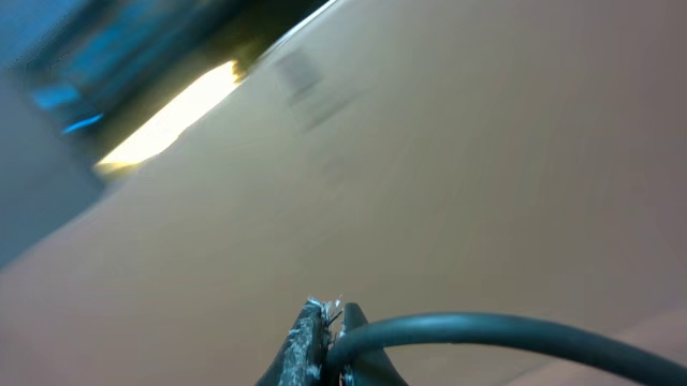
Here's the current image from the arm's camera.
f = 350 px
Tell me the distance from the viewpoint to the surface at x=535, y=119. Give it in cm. about 54.5 cm
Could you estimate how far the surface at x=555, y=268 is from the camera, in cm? about 60.2 cm
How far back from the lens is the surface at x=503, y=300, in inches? about 24.8 in
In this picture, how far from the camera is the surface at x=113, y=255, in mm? about 718 mm
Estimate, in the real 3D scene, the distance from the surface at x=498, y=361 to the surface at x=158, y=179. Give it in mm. about 739 mm
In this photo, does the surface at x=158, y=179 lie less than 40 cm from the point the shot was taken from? no
